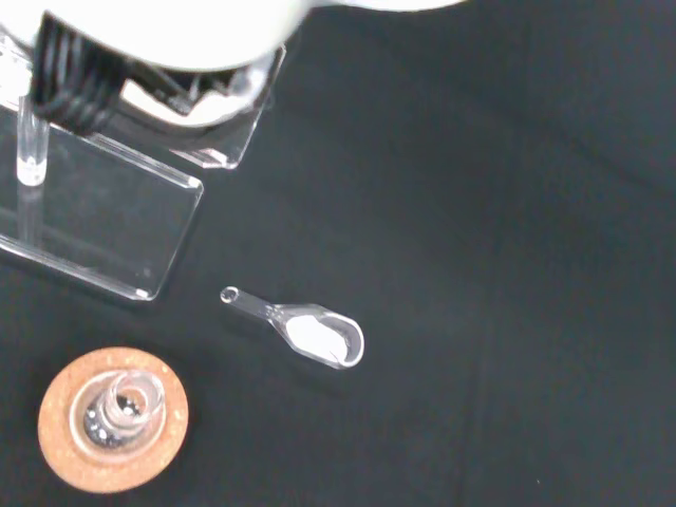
How much distance separates the camera from the point at (243, 258)? Reply in plain English. The camera sees the point at (243, 258) at a depth of 45.7 cm.
Looking at this photo, what's the depth of the point at (508, 374)? Reply in plain English. Relative to the camera, the point at (508, 374) sits at a depth of 52.2 cm.
Guess how far the point at (239, 459) is from the lens. Reply in plain English. From the viewpoint of this photo, the point at (239, 459) is 41.1 cm away.
how far away is the point at (162, 461) from the camera in this shot
Reply in plain English. The point at (162, 461) has a depth from the camera of 36.5 cm.
What's the distance to the point at (226, 345) from the camera position? Reply in plain English. From the viewpoint of this photo, the point at (226, 345) is 43.2 cm away.
Tell me how far into the scene the point at (602, 184) sits, measured from the camera. Reply in plain English. In camera coordinates, the point at (602, 184) has a depth of 64.7 cm.
